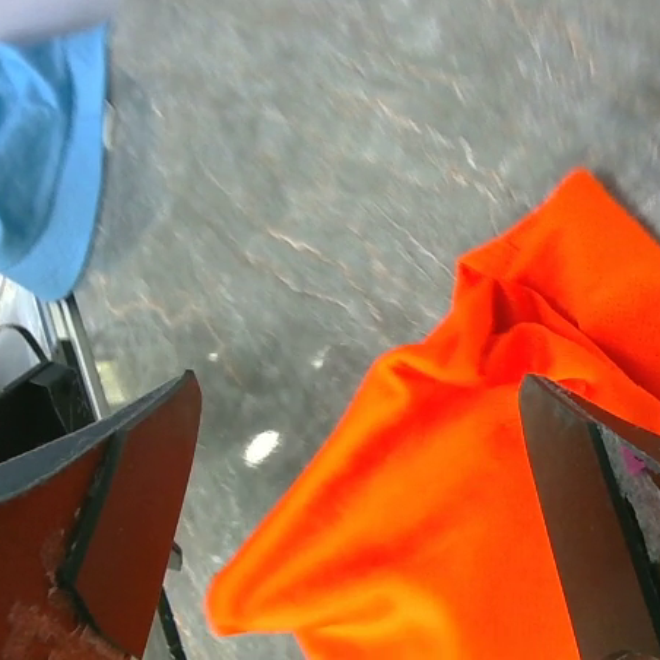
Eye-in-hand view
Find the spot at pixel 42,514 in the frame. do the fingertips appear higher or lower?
Higher.

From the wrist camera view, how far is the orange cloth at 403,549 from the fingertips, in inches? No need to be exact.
4 in.

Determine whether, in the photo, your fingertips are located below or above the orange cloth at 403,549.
Above.

